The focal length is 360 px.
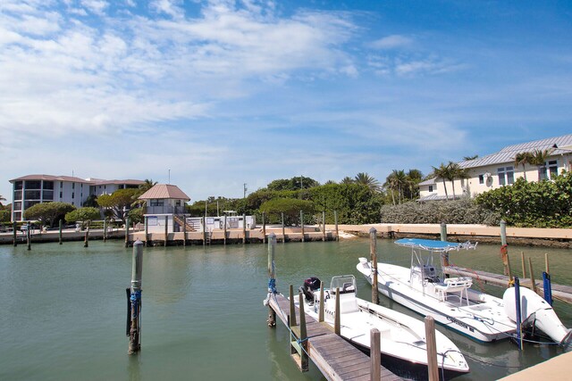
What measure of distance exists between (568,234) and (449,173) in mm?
18695

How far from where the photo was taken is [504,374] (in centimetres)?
921

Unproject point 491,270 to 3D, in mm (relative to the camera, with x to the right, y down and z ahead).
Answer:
(12243, 4801, 21266)

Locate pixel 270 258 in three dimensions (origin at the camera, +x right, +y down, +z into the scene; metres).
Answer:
(-0.62, 2.70, 14.15)

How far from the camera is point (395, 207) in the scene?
166ft

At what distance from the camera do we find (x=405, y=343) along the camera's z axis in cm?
926

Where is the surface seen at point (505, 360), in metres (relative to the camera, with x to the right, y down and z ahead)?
(6.12, 4.76, 9.94)

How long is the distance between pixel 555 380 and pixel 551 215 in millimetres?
33540

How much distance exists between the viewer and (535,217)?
112ft

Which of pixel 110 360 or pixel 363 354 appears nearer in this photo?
pixel 363 354

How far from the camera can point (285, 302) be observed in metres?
12.5

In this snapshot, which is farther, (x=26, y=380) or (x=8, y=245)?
(x=8, y=245)

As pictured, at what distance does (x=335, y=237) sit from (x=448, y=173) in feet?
59.5

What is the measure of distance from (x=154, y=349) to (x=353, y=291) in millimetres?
6691

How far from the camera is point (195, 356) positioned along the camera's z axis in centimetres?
1062

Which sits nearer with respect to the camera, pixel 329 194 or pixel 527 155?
pixel 527 155

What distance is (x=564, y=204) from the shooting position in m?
32.0

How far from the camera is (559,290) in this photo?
43.2 ft

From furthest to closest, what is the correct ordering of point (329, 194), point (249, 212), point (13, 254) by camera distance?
point (249, 212) → point (329, 194) → point (13, 254)

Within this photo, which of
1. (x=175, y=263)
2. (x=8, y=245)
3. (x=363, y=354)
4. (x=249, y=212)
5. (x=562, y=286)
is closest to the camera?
(x=363, y=354)

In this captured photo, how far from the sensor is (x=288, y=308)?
39.2ft

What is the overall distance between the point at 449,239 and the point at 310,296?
28.8 meters

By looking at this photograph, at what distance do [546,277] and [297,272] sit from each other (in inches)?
530
